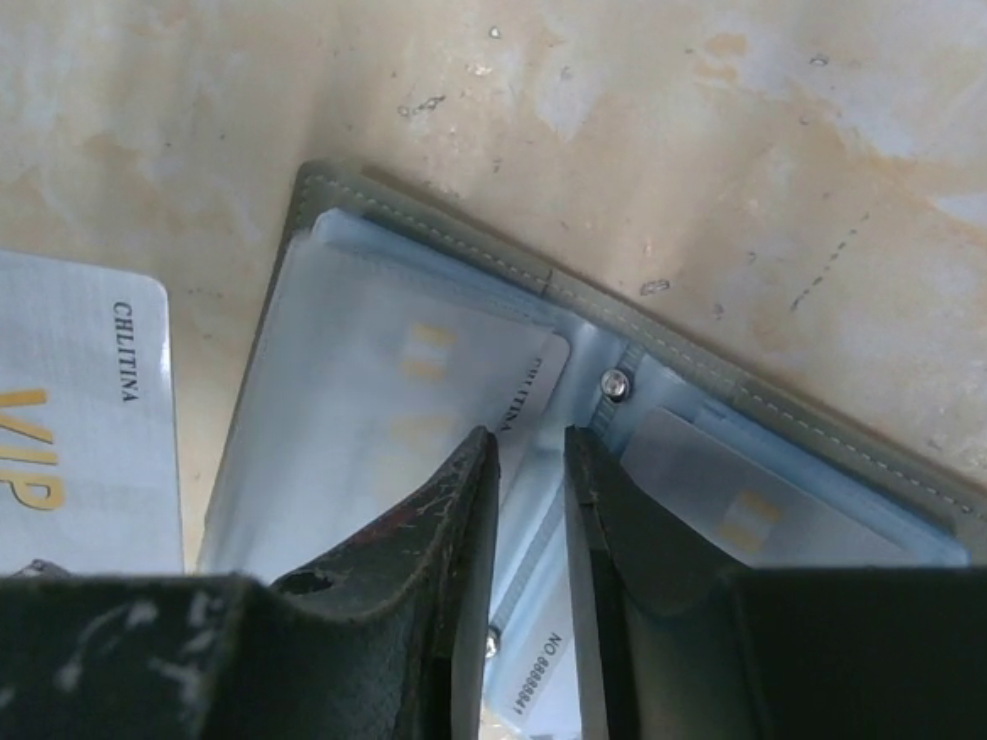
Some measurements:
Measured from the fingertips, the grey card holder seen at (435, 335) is 1.2 inches away.
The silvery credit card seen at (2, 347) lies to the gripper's left.
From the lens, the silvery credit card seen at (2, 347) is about 3.9 inches away.
